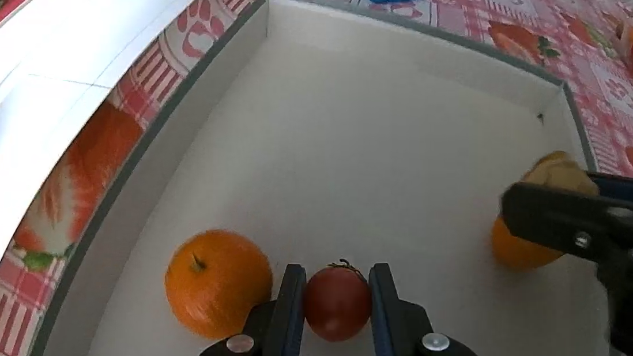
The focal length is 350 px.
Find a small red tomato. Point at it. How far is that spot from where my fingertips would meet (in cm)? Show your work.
Where the fingertips would meet: at (334, 278), depth ≈ 13.1 cm
Small red tomato: at (336, 299), depth ≈ 10.5 cm
Forward = object depth - fingertip depth = 10.5 - 13.1 = -2.6 cm
Right of the fingertips ≈ 0.1 cm
Down from the fingertips ≈ 0.0 cm
Straight-line distance = sqrt(forward^2 + right^2 + down^2) = sqrt((-2.6)^2 + 0.1^2 + 0.0^2) = 2.6 cm
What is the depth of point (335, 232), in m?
0.15
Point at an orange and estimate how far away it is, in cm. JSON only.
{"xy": [217, 276], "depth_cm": 10.1}
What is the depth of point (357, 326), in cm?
10.7
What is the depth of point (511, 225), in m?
0.11
